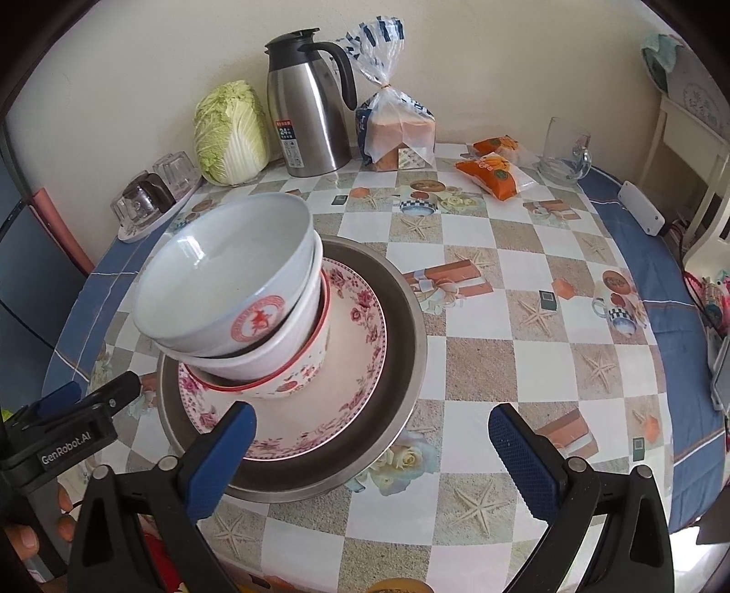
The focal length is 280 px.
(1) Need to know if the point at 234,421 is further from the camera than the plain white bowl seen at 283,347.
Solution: No.
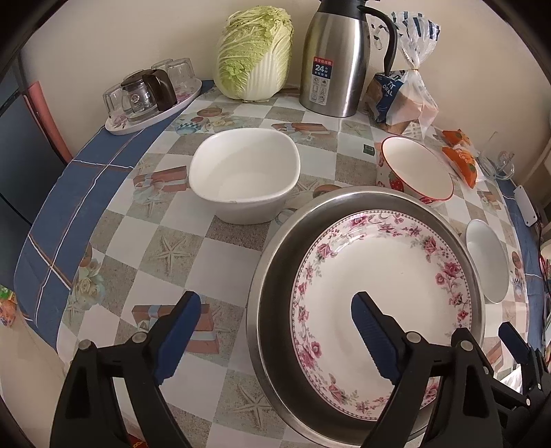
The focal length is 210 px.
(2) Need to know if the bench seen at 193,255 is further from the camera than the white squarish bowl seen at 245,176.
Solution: No.
